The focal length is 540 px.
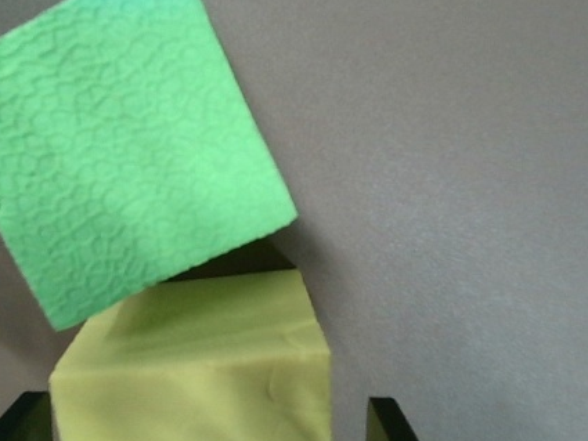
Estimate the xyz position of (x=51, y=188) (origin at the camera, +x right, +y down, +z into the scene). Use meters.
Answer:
(-0.049, -0.006, 0.105)

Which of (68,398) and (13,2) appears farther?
(13,2)

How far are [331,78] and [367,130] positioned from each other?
0.064ft

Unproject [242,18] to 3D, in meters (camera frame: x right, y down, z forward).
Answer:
(-0.015, -0.060, 0.158)

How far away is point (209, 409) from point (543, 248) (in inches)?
4.88

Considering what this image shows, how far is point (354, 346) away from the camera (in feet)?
0.61

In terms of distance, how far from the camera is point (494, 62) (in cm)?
16.8

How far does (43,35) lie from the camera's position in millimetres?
99

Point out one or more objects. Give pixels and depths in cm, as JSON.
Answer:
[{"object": "yellow cube", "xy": [198, 437], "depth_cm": 11.9}]

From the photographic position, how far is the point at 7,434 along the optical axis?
119 millimetres

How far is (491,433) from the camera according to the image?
0.647 ft

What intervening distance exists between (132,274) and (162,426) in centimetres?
3.6

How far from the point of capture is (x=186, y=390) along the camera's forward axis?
11.6 cm

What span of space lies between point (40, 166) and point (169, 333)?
0.171 feet

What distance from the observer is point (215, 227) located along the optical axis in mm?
110

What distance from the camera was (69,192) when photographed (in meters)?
0.10

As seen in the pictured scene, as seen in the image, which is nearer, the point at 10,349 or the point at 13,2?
the point at 13,2

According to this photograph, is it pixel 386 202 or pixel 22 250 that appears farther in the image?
pixel 386 202
